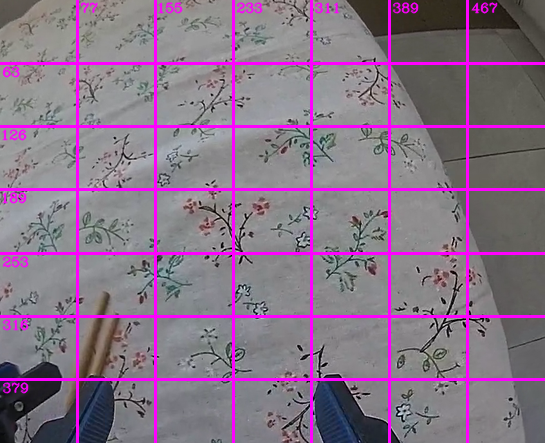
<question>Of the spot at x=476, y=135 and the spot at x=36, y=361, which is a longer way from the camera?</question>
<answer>The spot at x=476, y=135 is further away.</answer>
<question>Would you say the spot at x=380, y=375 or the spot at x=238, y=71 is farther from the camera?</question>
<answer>The spot at x=238, y=71, by depth.</answer>
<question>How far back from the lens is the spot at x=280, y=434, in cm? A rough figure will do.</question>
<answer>That's 19 centimetres.</answer>
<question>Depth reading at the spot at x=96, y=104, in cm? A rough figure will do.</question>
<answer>Estimated at 32 centimetres.</answer>
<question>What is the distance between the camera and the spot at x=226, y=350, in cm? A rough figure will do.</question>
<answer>It's about 21 centimetres away.</answer>
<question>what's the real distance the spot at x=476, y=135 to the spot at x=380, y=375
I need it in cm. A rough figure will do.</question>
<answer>Estimated: 56 centimetres.</answer>
